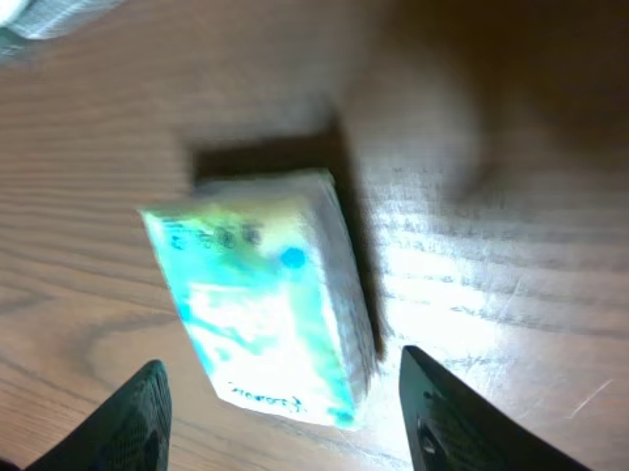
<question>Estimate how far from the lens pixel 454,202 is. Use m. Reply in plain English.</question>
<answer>Pixel 454,202 lies at roughly 0.112 m from the camera.</answer>
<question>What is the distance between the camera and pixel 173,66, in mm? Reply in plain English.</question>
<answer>The range from the camera to pixel 173,66 is 117 mm.</answer>
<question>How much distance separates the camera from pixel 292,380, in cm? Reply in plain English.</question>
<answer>Seen from the camera, pixel 292,380 lies at a depth of 12.1 cm.</answer>
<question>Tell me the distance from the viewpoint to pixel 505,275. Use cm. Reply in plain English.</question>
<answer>The distance from the camera to pixel 505,275 is 11.7 cm.</answer>
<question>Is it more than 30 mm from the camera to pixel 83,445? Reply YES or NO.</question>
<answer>YES</answer>
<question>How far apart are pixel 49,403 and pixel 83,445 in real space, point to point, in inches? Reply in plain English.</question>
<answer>The distance of pixel 49,403 from pixel 83,445 is about 9.5 in.</answer>
